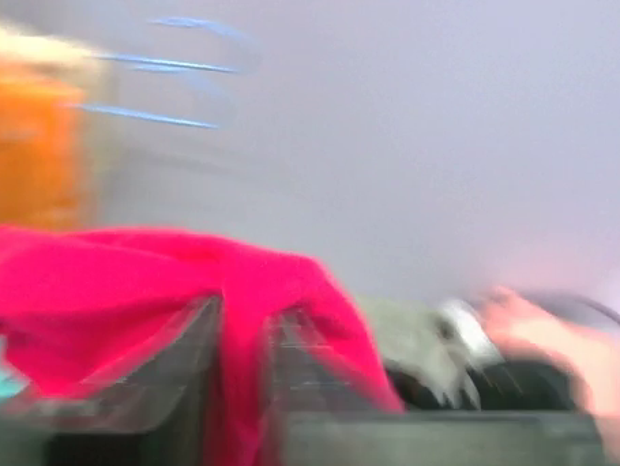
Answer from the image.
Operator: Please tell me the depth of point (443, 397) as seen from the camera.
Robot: 46.3 cm
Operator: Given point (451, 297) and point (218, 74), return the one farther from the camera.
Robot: point (451, 297)
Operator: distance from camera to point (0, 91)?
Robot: 38.9 cm
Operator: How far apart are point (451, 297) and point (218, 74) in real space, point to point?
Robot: 58.2 cm
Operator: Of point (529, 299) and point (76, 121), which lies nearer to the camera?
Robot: point (76, 121)
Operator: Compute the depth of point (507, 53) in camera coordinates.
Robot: 61.8 cm
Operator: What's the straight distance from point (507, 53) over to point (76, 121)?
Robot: 46.5 cm
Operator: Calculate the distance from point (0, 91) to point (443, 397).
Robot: 43.5 cm
